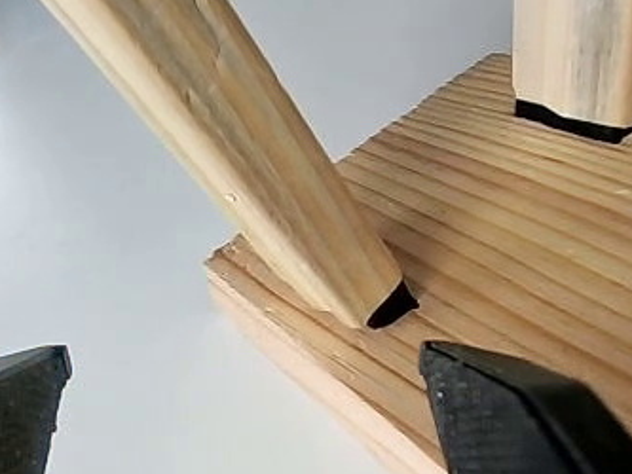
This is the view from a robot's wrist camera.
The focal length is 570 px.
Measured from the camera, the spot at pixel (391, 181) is 7.8 inches away.
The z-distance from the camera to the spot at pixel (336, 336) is 6.0 inches.
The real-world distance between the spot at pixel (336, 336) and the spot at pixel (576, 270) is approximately 2.3 inches.
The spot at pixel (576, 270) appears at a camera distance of 6.0 inches.
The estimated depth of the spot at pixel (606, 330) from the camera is 5.4 inches.
